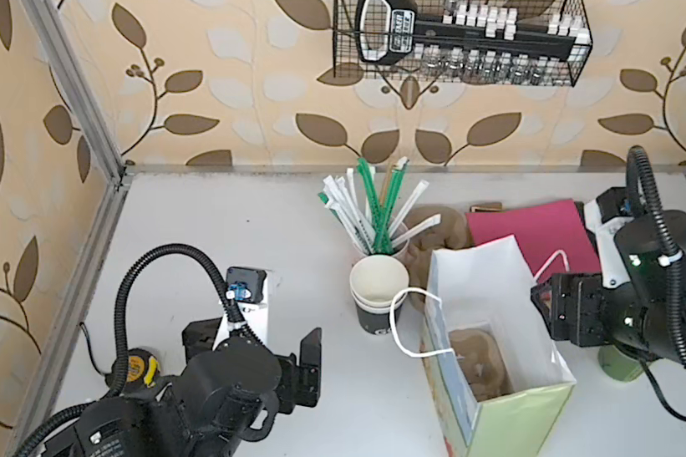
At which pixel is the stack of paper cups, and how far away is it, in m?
(376, 280), 0.917 m
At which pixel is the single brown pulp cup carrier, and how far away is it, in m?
(476, 351), 0.955 m
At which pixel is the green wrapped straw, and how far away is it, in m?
(383, 205), 0.975 m
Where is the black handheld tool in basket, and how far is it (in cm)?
(388, 27), 85.3 cm
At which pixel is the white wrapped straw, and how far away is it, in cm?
(342, 196), 94.3 cm
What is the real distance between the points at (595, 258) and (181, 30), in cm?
79.1
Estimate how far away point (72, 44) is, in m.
1.054
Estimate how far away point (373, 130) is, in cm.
118.9
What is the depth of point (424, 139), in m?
1.213
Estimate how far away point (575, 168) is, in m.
1.274
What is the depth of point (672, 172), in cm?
123.8
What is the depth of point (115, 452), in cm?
44.2
